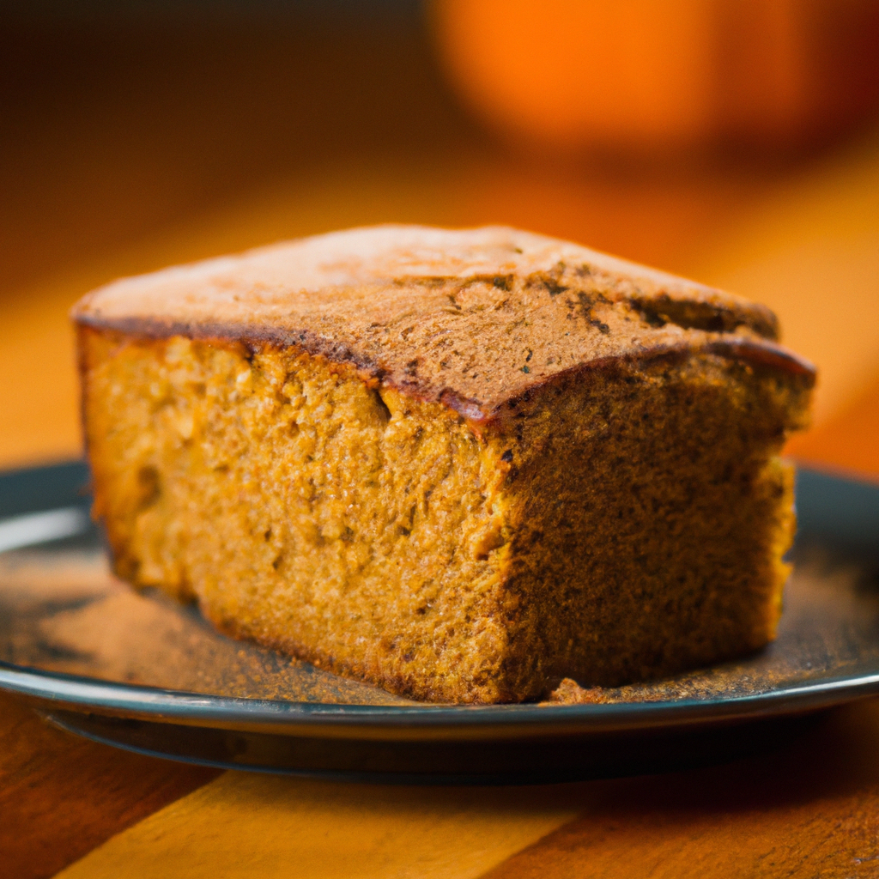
<question>Tell me how long the pumpkin spice cake at (448,458) is, end to end.</question>
<answer>0.105m</answer>
<question>Edge to edge, how wide is the pumpkin spice cake at (448,458)?</question>
<answer>0.069m</answer>
<question>How far away from the viewer does the pumpkin spice cake at (448,458) sit?</question>
<answer>0.260m</answer>
